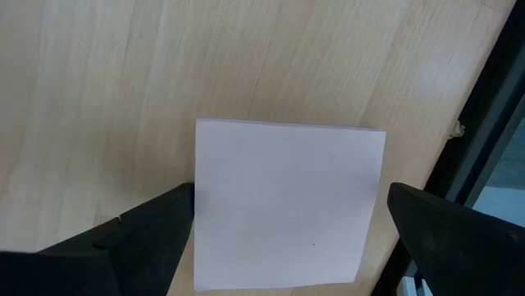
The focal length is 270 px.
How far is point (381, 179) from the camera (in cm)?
11.0
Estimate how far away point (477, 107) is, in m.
0.107
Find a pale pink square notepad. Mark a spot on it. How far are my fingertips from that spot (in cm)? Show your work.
Where the fingertips would meet: at (289, 197), depth ≈ 11.0 cm
Pale pink square notepad: at (287, 201), depth ≈ 9.9 cm
Ahead = object depth − fingertip depth = 9.9 − 11.0 = -1.1 cm
Right of the fingertips ≈ -0.2 cm
Down from the fingertips ≈ 0.0 cm
Straight-line distance = √(ahead² + right² + down²) = √((-1.1)² + (-0.2)² + 0.0²) = 1.1 cm
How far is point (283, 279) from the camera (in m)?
0.108
